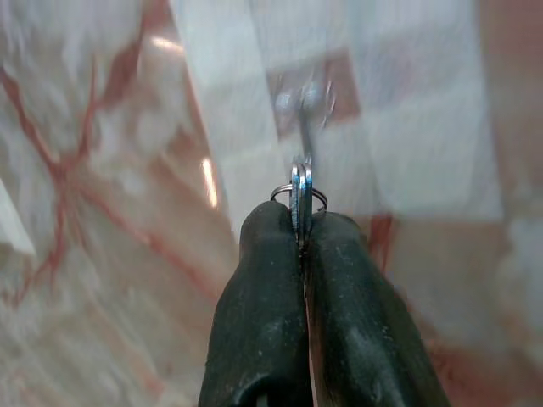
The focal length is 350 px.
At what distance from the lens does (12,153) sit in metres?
0.23

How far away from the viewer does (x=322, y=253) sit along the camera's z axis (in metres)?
0.08

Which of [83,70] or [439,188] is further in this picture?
[83,70]

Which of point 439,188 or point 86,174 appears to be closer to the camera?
point 439,188

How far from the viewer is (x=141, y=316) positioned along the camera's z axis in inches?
8.56

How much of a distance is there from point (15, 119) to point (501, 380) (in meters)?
0.29

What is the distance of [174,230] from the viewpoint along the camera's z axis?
0.18 m

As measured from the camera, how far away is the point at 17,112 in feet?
0.70

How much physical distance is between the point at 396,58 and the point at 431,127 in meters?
0.02

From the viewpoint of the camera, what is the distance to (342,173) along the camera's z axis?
12.3 cm

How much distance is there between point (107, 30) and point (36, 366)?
0.35m

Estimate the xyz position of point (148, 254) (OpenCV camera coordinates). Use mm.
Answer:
(-73, 29, 193)

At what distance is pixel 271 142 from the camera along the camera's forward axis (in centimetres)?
13.3

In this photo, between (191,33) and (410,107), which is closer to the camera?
(410,107)

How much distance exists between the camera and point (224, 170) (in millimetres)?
148

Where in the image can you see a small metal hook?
(307,97)

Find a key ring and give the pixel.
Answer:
[299,196]

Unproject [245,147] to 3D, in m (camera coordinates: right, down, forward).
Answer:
(-0.013, -0.022, 0.139)
